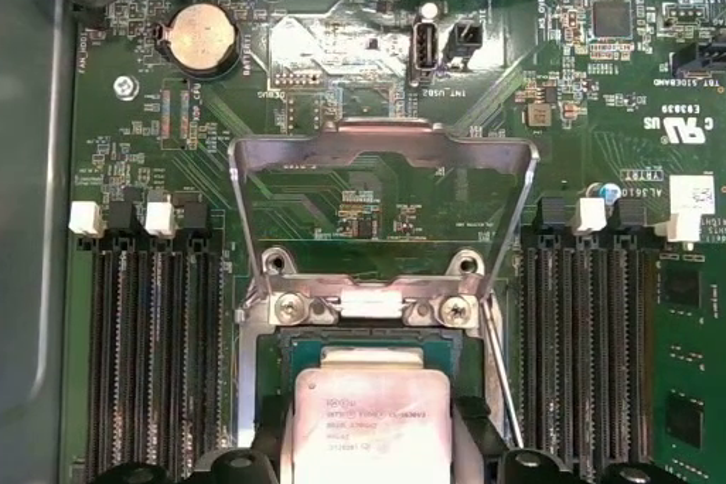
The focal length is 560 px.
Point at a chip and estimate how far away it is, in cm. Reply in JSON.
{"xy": [612, 13], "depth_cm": 16.8}
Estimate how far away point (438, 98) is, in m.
0.167
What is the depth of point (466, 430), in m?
0.136
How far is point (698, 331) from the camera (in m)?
0.138
